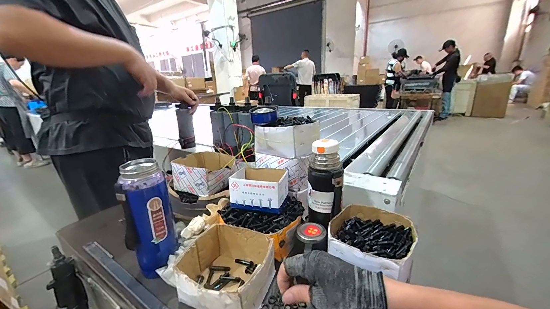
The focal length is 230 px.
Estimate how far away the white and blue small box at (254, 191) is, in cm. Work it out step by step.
Edge pixels: (229, 187), (288, 187)
True span ~ 13.6 cm
Span in the image = 288 - 229 = 59 px
Depth = focal length * true span / span in the image = 230 * 13.6 / 59 = 53.0 cm
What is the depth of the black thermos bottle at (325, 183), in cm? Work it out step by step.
Edge pixels: (330, 139), (325, 228)
True span ~ 19.1 cm
Span in the image = sqrt((330 - 325)**2 + (228 - 139)**2) = 89 px
Depth = focal length * true span / span in the image = 230 * 19.1 / 89 = 49.4 cm
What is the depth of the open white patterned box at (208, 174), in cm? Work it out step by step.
Edge pixels: (171, 169), (237, 169)
True span ~ 19.9 cm
Span in the image = 237 - 171 = 66 px
Depth = focal length * true span / span in the image = 230 * 19.9 / 66 = 69.3 cm
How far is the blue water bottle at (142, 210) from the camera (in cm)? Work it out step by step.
Edge pixels: (135, 159), (158, 277)
True span ~ 23.1 cm
Span in the image = sqrt((158 - 135)**2 + (277 - 159)**2) = 120 px
Depth = focal length * true span / span in the image = 230 * 23.1 / 120 = 44.3 cm
